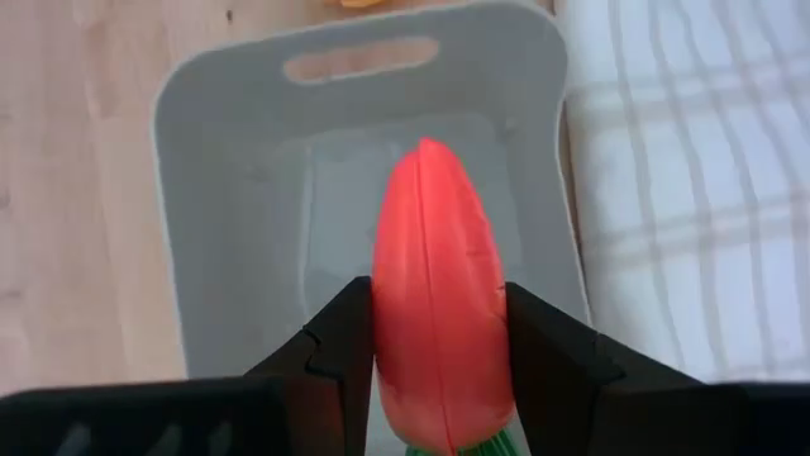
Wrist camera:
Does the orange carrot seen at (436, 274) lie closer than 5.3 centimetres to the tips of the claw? Yes
